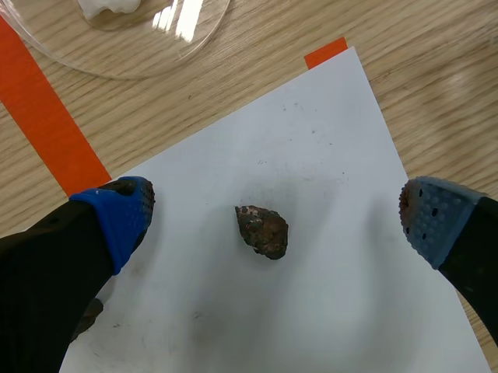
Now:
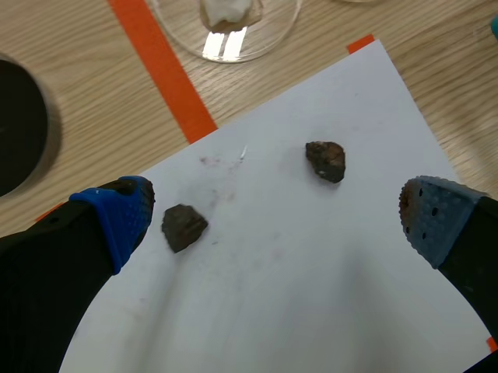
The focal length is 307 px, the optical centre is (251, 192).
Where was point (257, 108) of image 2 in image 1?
[169, 150]
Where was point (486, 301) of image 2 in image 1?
on the gripper
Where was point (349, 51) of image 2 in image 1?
[309, 64]
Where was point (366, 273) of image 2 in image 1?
[308, 354]
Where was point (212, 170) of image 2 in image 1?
hidden
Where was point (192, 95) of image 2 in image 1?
[71, 130]
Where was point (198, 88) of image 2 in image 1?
[79, 118]
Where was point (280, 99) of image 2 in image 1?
[203, 137]
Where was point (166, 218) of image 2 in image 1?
hidden
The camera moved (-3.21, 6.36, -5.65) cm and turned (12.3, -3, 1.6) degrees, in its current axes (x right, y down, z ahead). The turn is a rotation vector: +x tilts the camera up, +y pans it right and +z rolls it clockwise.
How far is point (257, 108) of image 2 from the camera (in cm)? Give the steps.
Same point in image 1: (169, 150)
Lens distortion: small
Corrected for the turn = (169, 150) rotated by (-12.3, 3, -1.6) degrees = (186, 218)
Disparity in y = 218 - 108 = 110 px
Pixels from centre = 218 - 192 = 26 px
Depth = (focal length * move down - pixels from centre * move ahead) / disparity = (307 * 6.36 - 26 * (-5.65)) / 110 = (1952.52 - (-146.9)) / 110 = 2099.42 / 110 = 19.1 cm
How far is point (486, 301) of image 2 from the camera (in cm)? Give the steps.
Same point in image 1: it moves with the camera, so can't triangulate
Depth: about 7.7 cm
